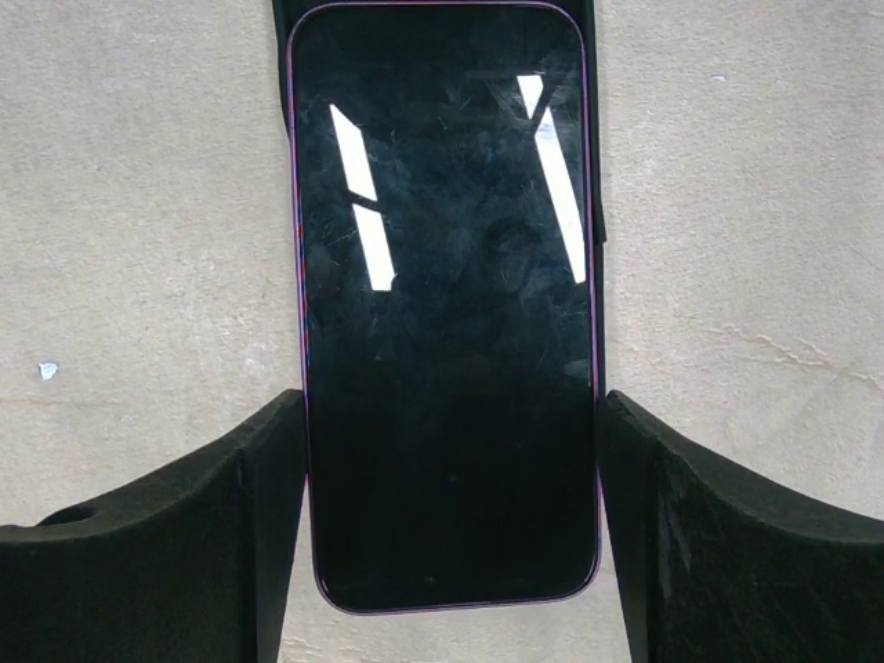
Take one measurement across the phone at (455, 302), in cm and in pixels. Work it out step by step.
True span ≈ 7.2 cm
Opposite edges: (299, 310), (597, 295)
Span in the image = sqrt((597 - 299)^2 + (310 - 295)^2) = 298 px
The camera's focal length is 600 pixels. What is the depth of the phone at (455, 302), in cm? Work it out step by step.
Distance = focal length * true span / span in the image = 600 * 7.2 / 298 = 14.5 cm
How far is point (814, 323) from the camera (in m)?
0.178
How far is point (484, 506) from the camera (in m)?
0.146
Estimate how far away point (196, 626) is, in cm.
8.2
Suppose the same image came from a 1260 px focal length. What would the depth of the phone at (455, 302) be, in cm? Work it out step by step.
Distance = focal length * true span / span in the image = 1260 * 7.2 / 298 = 30.4 cm
